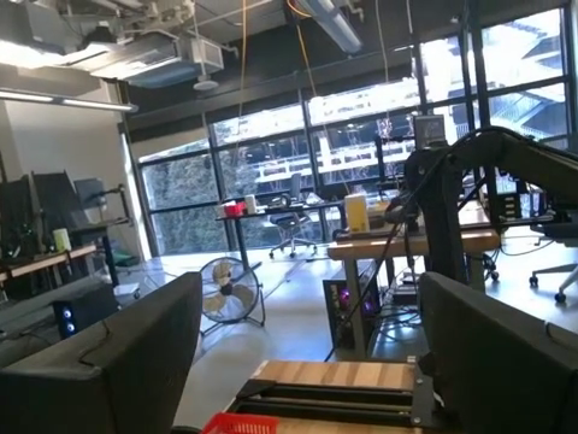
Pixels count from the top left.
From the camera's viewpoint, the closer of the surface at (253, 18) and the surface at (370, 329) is the surface at (370, 329).
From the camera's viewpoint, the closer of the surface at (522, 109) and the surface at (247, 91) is the surface at (522, 109).
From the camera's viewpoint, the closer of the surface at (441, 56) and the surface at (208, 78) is the surface at (441, 56).
